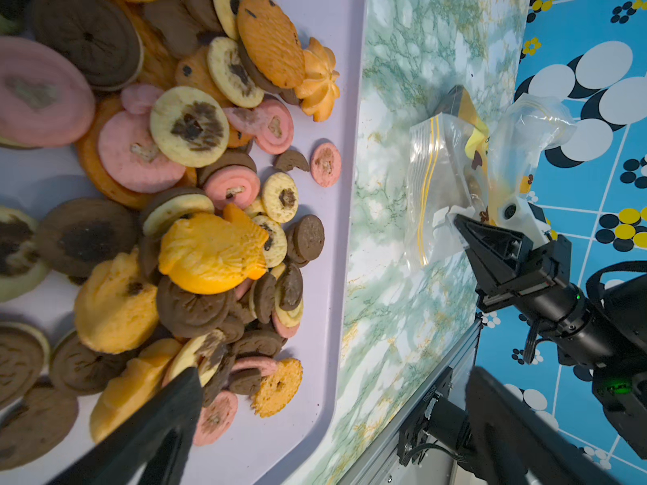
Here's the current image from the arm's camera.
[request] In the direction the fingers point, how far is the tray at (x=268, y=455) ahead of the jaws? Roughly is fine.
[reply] 6 cm
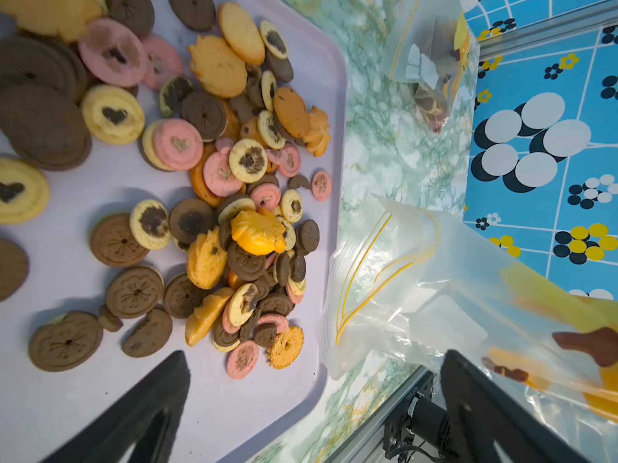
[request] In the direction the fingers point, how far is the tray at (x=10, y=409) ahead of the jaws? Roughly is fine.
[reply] 2 cm
